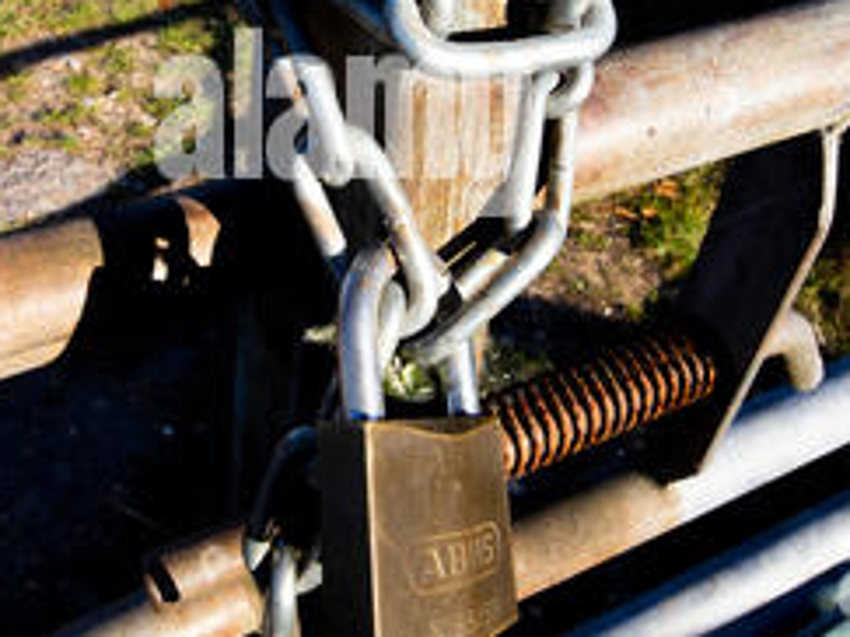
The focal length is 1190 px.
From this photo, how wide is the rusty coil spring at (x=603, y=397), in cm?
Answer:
2.2
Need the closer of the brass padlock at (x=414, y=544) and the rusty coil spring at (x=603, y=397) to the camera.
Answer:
brass padlock
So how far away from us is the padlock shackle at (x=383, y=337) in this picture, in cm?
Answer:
22.2
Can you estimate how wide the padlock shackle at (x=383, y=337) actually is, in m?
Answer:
0.032
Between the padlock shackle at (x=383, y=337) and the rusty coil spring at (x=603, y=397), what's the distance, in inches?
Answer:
5.2
